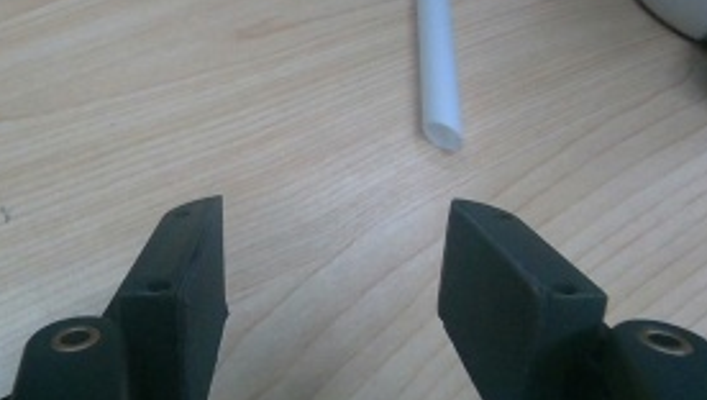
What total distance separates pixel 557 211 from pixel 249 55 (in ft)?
0.38

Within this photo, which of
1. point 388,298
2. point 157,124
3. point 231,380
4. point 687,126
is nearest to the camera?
point 231,380

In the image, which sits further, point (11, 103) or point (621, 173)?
point (621, 173)

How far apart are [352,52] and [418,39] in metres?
0.03

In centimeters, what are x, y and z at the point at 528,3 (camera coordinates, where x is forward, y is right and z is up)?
(24.4, 7.1, 8.1)

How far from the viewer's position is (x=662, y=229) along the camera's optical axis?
0.19 meters

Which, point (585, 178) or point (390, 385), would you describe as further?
point (585, 178)

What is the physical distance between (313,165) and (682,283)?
0.12 m

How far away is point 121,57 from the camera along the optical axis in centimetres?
19.0

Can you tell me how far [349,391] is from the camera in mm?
140

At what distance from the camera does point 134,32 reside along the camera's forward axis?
0.20 meters

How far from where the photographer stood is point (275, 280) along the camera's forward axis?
0.503 feet

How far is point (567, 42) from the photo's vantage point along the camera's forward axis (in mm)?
234

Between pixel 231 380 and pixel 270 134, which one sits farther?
pixel 270 134

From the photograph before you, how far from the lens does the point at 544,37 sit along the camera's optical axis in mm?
233

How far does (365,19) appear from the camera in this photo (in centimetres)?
22.3

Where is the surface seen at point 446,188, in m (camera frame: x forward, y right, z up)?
(0.182, 0.029, 0.003)

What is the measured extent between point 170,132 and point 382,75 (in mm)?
79

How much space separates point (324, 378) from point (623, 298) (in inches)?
3.62

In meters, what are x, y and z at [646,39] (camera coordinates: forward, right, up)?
(0.243, 0.117, 0.064)

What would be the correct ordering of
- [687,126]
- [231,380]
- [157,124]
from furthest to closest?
[687,126] > [157,124] > [231,380]

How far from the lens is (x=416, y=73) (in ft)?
0.69

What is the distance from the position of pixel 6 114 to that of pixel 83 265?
0.209 feet
